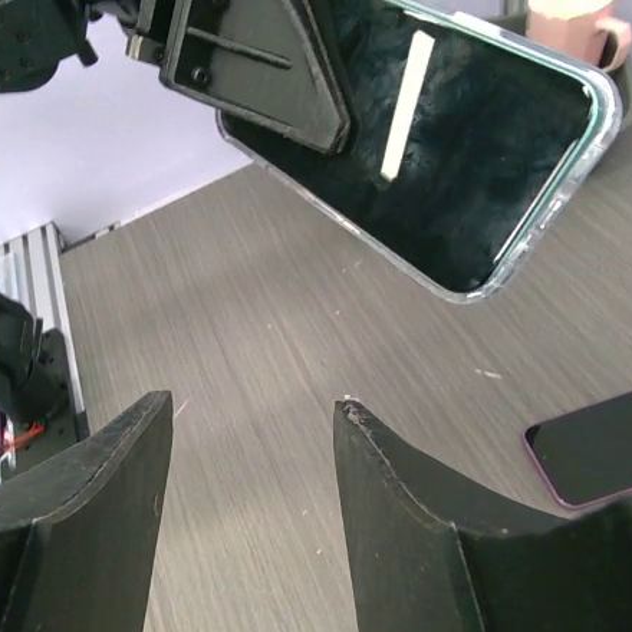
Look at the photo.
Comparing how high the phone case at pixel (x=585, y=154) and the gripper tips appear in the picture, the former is higher.
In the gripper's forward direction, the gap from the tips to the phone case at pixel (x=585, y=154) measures 5.4 cm.
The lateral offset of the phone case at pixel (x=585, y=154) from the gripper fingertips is 9.0 cm right.
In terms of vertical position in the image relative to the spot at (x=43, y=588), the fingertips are further up.
